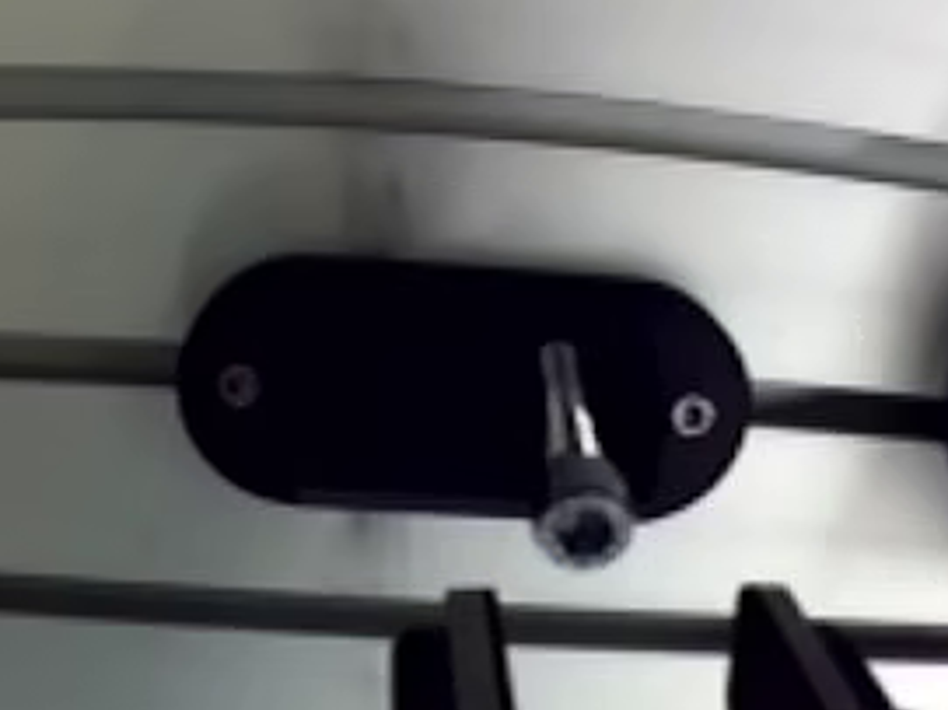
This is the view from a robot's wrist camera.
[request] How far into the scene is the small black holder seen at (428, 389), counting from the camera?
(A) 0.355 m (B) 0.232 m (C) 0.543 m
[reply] B
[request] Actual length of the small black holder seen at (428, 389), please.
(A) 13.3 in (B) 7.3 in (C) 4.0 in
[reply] C
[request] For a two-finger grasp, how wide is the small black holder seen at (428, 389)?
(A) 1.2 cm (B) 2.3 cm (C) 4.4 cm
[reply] C
